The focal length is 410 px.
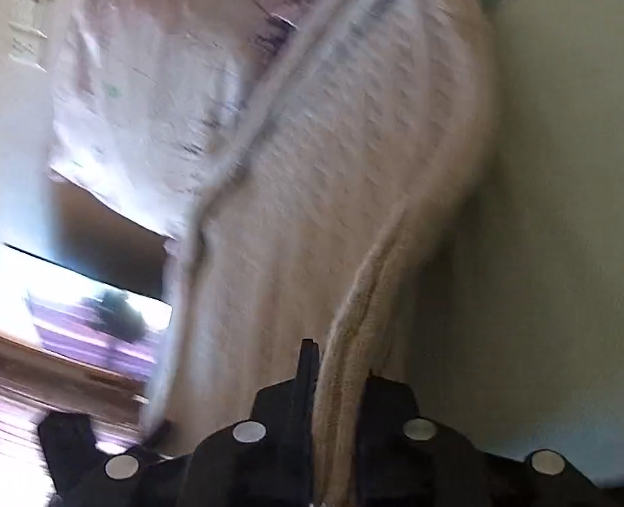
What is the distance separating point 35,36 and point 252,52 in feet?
1.545

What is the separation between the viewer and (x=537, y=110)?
126mm

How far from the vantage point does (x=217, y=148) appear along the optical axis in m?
0.609

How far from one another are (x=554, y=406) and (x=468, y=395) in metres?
0.035

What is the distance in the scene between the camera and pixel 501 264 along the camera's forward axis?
0.131 meters

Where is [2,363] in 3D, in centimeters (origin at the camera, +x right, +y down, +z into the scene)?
(-252.1, 88.9, 258.1)

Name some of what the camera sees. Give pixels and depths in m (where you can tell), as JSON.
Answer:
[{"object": "wall switch", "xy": [29, 25], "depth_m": 0.532}, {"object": "sweater", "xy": [334, 160]}]

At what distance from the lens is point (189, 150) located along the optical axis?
61.3 cm

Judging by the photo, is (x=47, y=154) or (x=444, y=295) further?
(x=47, y=154)

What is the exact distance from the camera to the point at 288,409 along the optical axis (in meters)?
0.092

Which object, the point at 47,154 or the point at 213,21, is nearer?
the point at 213,21

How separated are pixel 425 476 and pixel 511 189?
0.338 ft

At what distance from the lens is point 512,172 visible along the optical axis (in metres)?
0.134

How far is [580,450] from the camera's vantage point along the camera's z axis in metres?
0.086

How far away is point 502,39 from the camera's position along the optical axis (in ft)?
0.484

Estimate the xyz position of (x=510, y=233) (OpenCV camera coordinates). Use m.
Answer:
(0.067, -0.007, 0.130)

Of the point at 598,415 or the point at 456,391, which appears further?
the point at 456,391

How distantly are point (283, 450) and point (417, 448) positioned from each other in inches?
1.08
